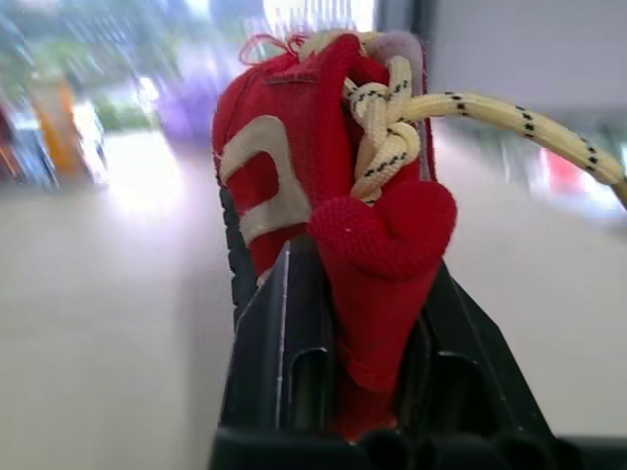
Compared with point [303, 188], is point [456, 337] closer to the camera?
yep

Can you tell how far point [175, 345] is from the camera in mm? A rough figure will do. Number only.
206

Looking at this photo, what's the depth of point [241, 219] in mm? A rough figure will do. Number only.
121

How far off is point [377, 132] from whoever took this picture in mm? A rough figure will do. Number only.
77

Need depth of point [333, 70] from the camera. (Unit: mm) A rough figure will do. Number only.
91

